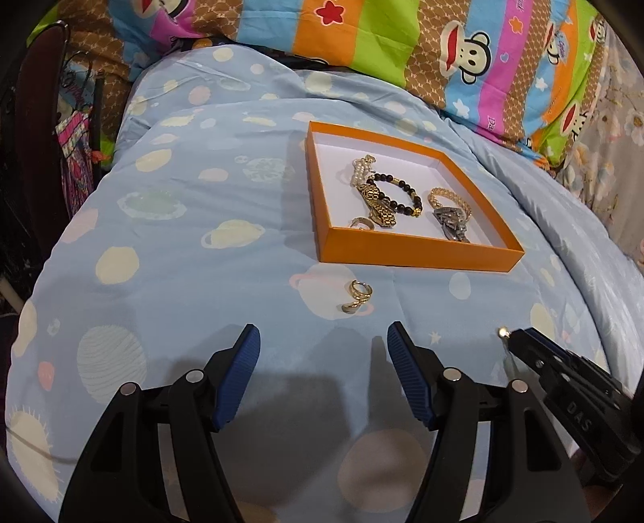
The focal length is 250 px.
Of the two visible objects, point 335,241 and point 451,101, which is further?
point 451,101

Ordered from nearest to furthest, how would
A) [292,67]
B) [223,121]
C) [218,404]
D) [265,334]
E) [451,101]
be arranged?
[218,404], [265,334], [223,121], [292,67], [451,101]

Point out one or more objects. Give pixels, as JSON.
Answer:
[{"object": "gold ring", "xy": [356, 295]}]

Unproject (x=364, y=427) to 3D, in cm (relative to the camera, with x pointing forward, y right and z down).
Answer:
(10.2, 2.1, 8.2)

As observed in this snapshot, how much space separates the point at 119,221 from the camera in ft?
0.49

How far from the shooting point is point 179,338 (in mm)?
112

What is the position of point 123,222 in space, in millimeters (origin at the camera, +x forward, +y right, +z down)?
(151, -159, -32)

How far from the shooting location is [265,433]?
3.62 inches

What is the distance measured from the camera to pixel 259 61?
1.311 feet

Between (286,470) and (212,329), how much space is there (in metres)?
0.08

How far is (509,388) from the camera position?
60 millimetres

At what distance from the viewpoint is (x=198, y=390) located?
0.218 feet

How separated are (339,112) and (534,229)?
16.18 inches

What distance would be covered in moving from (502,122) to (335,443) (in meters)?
0.93

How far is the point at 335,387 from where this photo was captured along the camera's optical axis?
0.375 feet

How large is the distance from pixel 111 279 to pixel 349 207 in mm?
197

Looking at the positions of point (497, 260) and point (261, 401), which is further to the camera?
point (497, 260)

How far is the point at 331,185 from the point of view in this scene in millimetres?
234
